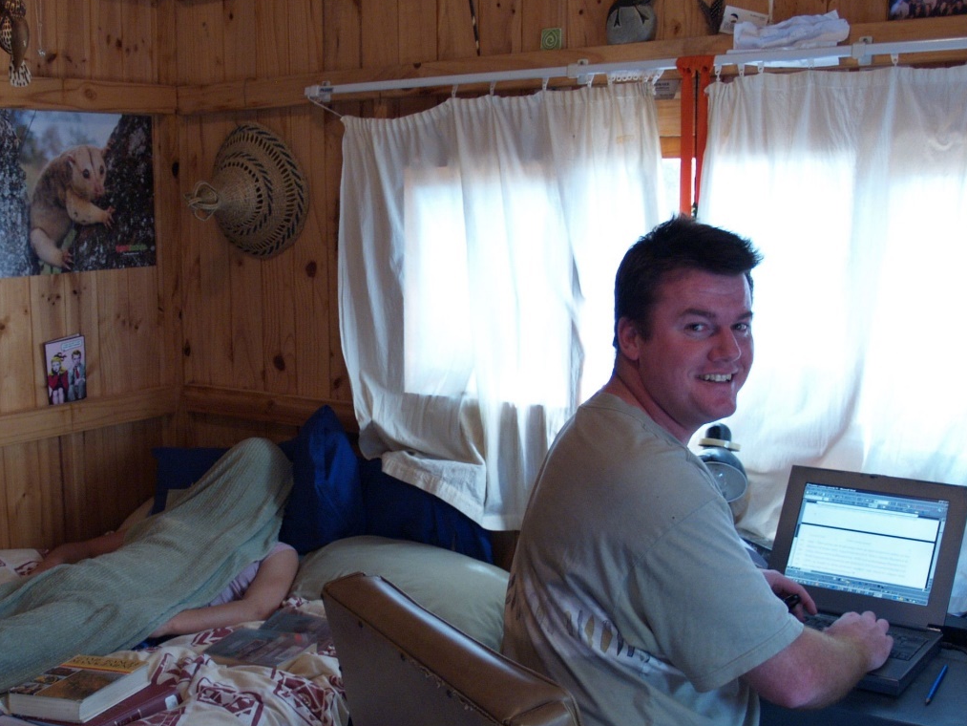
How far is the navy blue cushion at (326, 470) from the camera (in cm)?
314.3
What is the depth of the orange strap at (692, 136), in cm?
258.6
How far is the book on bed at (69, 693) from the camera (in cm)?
227.5
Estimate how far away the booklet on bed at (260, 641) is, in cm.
266.0
